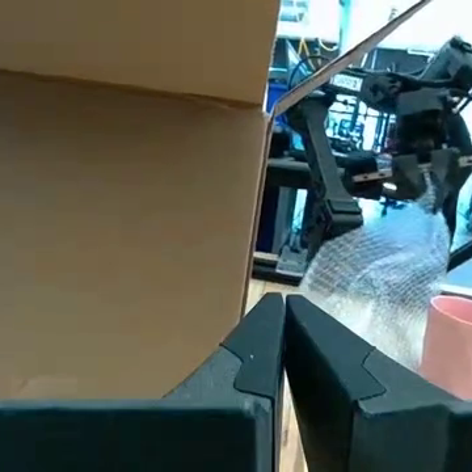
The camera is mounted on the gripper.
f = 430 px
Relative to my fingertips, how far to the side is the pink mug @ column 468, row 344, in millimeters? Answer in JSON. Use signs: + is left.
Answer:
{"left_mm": -224}
